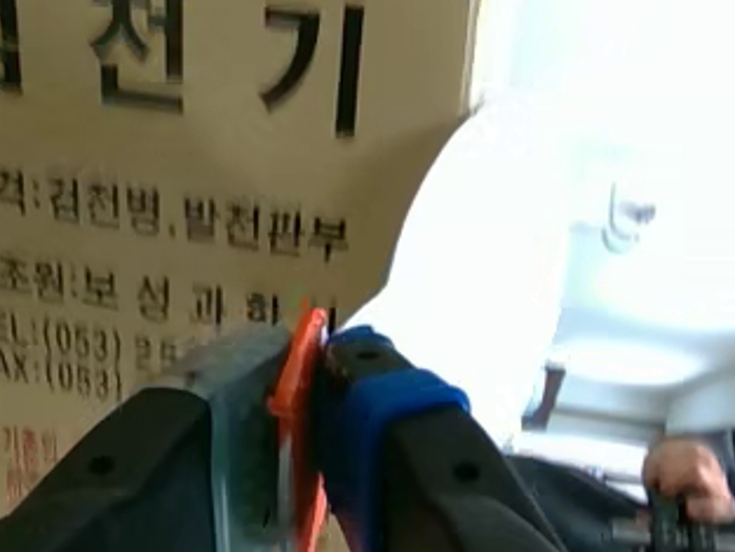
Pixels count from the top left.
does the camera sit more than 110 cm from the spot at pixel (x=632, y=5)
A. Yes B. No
A.
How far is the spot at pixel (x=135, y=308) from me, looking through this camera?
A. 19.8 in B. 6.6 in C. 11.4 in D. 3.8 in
B.
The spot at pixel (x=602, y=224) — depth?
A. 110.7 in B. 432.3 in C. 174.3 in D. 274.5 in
A.
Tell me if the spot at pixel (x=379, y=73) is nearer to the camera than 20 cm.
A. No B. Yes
B.
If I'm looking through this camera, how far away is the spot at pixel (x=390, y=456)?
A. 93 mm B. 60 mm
A.
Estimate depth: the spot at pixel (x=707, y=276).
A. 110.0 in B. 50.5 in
A.
